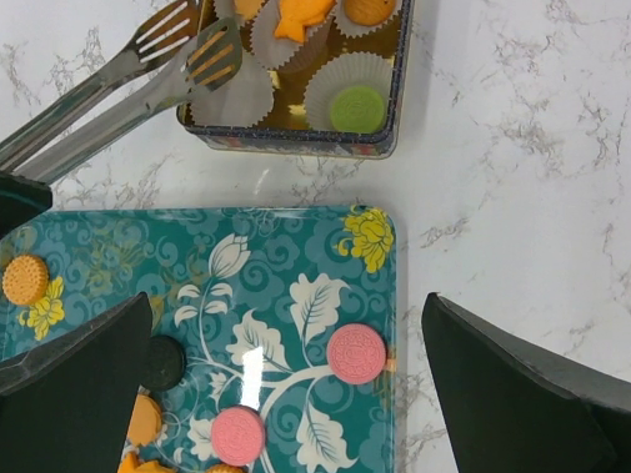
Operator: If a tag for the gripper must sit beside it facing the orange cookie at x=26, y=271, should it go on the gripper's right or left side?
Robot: left
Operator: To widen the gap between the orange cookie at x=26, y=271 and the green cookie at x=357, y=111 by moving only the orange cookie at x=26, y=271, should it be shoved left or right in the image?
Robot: left
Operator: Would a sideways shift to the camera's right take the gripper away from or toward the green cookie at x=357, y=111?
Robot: toward
